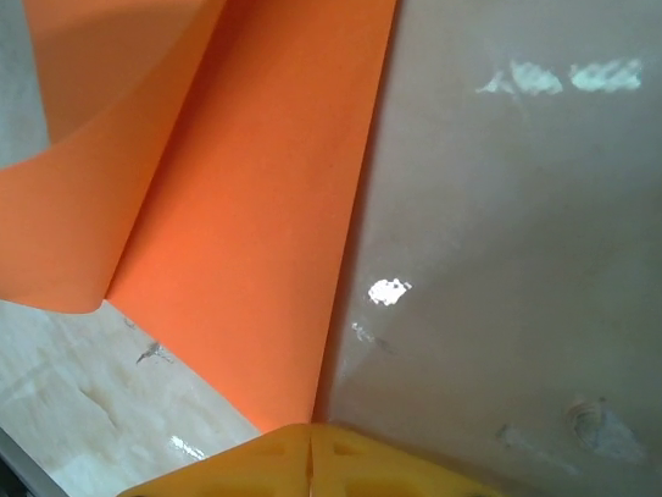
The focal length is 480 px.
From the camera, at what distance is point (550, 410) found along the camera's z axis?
64mm

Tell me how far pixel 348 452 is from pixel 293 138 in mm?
52

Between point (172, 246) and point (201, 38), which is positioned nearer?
point (201, 38)

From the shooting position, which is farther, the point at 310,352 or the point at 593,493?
the point at 310,352

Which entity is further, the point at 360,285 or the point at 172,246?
the point at 172,246

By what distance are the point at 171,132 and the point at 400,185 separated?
50mm

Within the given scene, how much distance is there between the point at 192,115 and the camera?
0.09 meters

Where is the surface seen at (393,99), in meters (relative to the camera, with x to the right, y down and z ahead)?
(0.008, -0.020, 0.065)

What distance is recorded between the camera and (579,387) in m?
0.06

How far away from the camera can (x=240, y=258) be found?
0.09m

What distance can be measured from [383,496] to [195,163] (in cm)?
6.7

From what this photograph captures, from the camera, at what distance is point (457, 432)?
7.4 cm

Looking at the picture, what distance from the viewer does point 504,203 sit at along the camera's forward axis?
0.06 meters

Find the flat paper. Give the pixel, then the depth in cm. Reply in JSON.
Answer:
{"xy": [261, 213], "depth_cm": 8.6}

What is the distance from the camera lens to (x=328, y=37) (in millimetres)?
67

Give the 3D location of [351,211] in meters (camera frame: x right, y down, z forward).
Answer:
(0.003, -0.006, 0.074)

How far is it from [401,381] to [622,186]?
4.3 centimetres

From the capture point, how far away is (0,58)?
13.1 cm
